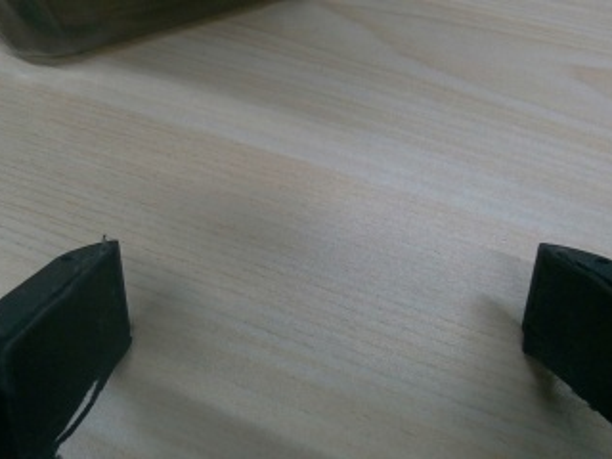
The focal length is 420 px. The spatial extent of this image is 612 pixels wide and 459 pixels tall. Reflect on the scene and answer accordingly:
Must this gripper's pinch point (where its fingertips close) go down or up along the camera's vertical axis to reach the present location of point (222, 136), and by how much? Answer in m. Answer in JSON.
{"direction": "up", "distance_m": 0.034}

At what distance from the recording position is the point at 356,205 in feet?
0.373

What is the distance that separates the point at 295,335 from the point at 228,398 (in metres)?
0.020

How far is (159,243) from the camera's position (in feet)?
0.349

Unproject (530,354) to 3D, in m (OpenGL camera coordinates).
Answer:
(0.051, -0.029, -0.097)

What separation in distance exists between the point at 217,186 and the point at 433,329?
0.067 meters

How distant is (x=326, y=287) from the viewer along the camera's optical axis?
0.103 meters

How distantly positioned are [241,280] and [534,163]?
90 millimetres

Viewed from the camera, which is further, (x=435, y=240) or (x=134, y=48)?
(x=134, y=48)

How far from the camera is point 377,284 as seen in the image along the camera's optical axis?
10.4 cm

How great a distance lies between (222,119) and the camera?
12.6cm

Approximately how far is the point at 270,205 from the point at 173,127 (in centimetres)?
4.1

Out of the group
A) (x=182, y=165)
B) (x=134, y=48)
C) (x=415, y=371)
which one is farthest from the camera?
(x=134, y=48)

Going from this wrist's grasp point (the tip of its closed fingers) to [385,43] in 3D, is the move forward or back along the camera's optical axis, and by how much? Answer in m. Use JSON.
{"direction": "forward", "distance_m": 0.031}

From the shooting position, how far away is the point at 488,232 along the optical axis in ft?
0.366

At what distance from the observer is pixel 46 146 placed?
11.9 centimetres

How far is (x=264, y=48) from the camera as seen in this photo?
14.0cm

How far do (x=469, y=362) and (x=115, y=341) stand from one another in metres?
0.076

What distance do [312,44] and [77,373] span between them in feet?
0.399

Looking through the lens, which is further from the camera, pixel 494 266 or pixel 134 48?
pixel 134 48

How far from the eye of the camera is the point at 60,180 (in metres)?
0.114

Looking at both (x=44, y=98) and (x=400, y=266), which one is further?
(x=44, y=98)

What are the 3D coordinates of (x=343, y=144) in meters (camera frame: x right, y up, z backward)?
(0.011, 0.025, -0.123)

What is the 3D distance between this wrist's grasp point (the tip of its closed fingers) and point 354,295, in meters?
0.016

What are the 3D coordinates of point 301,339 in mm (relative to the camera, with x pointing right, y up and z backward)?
(-1, -26, -97)

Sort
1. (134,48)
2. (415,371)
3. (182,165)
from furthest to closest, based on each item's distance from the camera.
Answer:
(134,48)
(182,165)
(415,371)

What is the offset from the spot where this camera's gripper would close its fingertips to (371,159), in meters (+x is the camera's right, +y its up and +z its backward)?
(0.015, 0.027, -0.008)
